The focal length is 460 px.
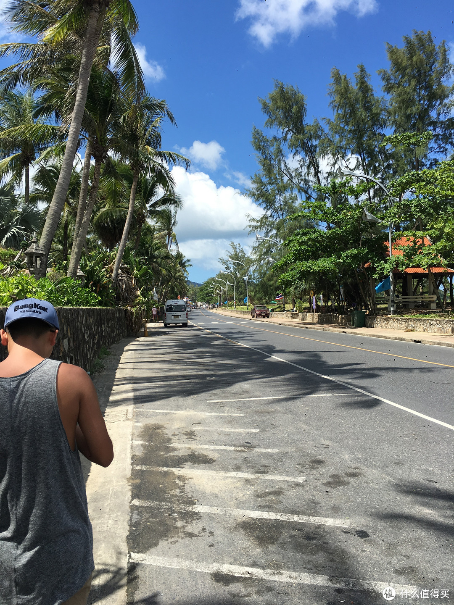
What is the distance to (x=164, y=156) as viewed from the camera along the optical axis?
27.3 meters

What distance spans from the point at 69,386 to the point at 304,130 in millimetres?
42662

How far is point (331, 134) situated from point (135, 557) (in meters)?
40.8

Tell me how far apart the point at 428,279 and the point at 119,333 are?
2007cm

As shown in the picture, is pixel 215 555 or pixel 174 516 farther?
pixel 174 516

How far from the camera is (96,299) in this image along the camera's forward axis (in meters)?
16.0

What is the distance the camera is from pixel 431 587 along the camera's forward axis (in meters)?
2.77

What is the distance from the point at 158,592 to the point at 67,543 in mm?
1423

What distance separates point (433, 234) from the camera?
2048 centimetres

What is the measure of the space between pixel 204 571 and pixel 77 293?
1135 cm

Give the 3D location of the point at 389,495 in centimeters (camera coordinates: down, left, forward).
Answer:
(171, -143, 402)

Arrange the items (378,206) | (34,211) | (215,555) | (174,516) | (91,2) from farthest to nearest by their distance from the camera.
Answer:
(378,206) > (34,211) > (91,2) > (174,516) > (215,555)

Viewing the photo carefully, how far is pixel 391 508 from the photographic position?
3805 millimetres

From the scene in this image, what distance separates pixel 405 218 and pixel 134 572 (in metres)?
25.7

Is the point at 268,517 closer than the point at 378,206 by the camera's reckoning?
Yes

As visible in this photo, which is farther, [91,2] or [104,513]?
[91,2]

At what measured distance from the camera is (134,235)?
4175 centimetres

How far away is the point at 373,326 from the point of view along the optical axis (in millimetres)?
27297

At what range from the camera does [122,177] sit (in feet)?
93.2

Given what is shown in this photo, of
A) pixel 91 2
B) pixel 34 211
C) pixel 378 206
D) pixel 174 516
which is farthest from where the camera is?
pixel 378 206

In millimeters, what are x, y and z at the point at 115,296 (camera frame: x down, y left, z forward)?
(-311, 5701, 23281)

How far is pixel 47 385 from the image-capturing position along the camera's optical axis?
1.62 m

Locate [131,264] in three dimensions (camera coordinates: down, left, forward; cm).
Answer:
(-220, 558, 2661)
